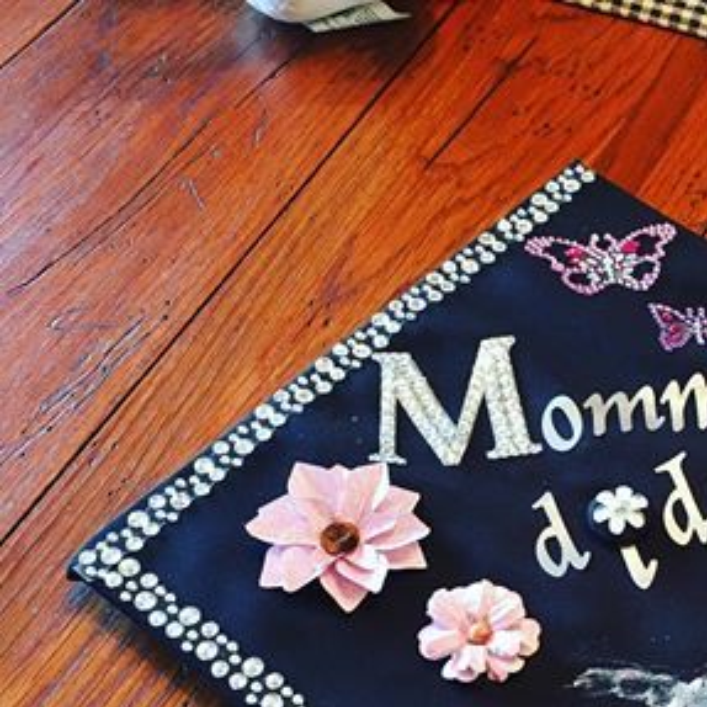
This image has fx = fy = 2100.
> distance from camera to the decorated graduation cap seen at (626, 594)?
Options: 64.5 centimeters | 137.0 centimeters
64.5 centimeters
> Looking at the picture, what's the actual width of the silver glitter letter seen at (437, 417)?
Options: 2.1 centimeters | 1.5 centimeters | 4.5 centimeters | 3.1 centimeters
4.5 centimeters
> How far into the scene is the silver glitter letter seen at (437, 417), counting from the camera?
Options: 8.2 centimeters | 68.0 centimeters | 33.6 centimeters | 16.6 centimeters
68.0 centimeters
